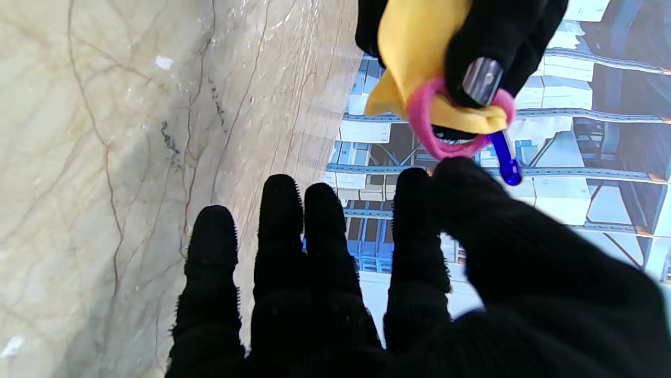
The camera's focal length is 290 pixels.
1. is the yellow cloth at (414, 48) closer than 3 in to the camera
no
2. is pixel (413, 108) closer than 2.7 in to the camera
no
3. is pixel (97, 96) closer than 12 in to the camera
yes
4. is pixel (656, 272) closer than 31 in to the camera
yes
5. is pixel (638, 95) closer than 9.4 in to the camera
no
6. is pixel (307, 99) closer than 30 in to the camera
yes
